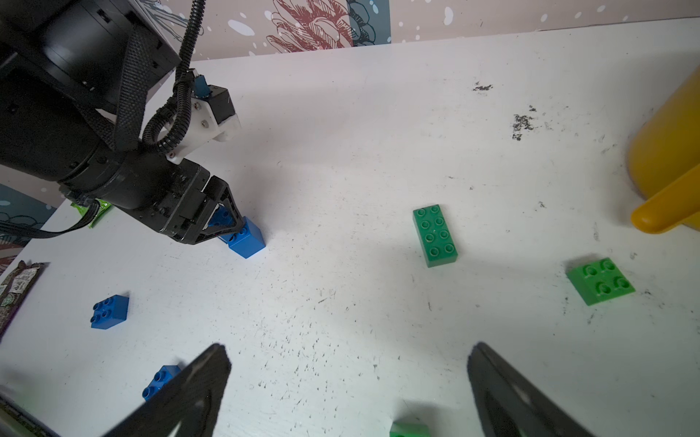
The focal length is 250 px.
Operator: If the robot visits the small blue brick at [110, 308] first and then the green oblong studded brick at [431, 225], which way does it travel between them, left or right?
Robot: right
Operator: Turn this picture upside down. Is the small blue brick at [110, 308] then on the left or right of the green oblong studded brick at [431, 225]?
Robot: right
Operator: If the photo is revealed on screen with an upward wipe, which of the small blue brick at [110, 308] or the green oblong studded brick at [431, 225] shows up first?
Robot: the small blue brick
